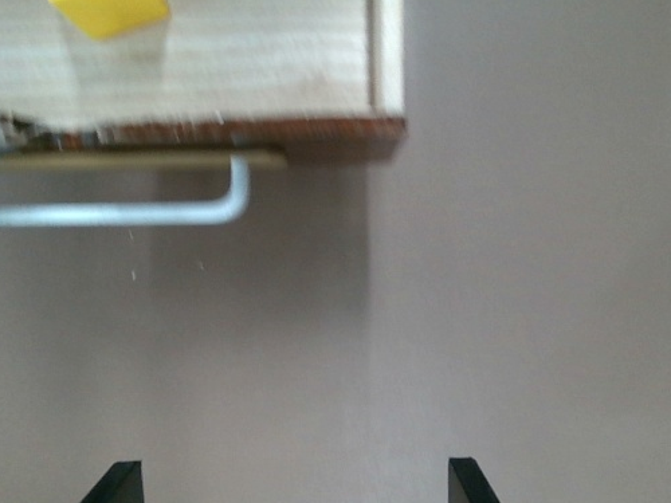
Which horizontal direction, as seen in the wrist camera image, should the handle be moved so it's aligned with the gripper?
right

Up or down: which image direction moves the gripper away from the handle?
down

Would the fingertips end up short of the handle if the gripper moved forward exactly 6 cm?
yep

